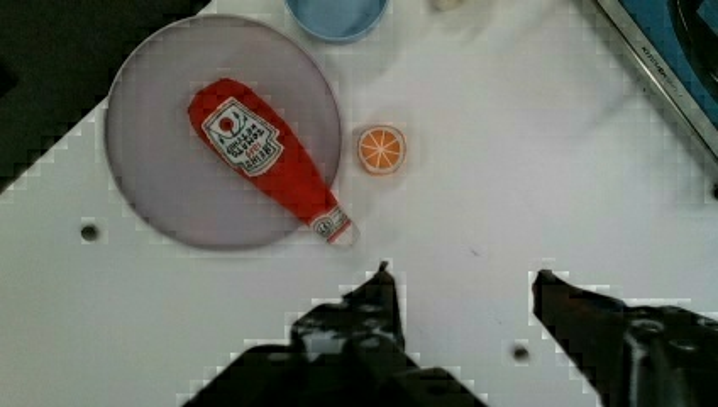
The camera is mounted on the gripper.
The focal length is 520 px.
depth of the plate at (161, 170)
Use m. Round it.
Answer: The plate at (161, 170) sits about 0.55 m away.
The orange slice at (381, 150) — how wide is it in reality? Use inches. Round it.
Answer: My estimate is 2 in.
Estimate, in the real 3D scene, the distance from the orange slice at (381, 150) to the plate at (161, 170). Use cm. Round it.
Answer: Around 23 cm, point to point.
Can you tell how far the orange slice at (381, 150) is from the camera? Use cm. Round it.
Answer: Approximately 55 cm.
